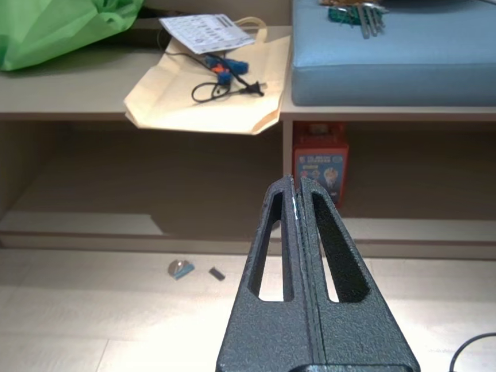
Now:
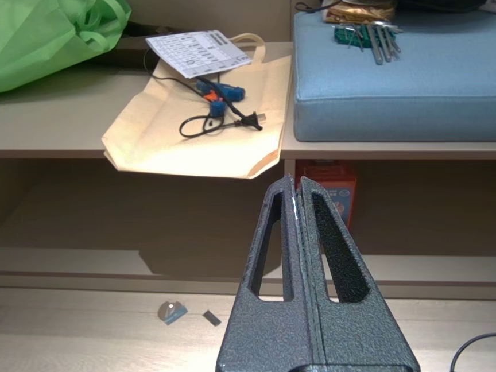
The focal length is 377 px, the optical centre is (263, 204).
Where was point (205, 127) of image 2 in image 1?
[214, 94]
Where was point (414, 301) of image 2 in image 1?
[400, 260]
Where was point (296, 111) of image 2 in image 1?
[293, 78]
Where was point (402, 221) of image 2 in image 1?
[391, 190]
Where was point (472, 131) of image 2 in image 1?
[447, 95]
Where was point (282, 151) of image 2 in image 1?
[281, 113]
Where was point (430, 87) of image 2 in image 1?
[410, 56]
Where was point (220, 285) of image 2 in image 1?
[225, 245]
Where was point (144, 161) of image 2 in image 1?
[161, 119]
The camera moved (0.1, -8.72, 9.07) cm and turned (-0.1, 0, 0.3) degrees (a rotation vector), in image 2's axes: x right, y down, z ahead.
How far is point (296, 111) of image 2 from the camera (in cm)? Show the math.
In image 1: (293, 78)
Lens distortion: small
Without the rotation = (293, 78) rotated by (0.1, 0, -0.3) degrees = (292, 77)
Shift in y = 77 - 111 = -34 px
Pixels from centre = 77 - 204 = -127 px
Depth = (focal length * move down - pixels from centre * move ahead) / shift = (377 * (-8.72) - (-127) * 9.07) / (-34) = (-3287.44 - (-1151.89)) / (-34) = -2135.55 / (-34) = 62.8 cm
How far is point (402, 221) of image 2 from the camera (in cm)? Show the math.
In image 1: (391, 190)
Lens distortion: small
Without the rotation = (391, 190) rotated by (0.1, 0, -0.3) degrees = (391, 189)
Shift in y = 189 - 221 = -32 px
Pixels from centre = 189 - 204 = -15 px
Depth = (focal length * move down - pixels from centre * move ahead) / shift = (377 * (-8.72) - (-15) * 9.07) / (-32) = (-3287.44 - (-136.05)) / (-32) = -3151.39 / (-32) = 98.5 cm
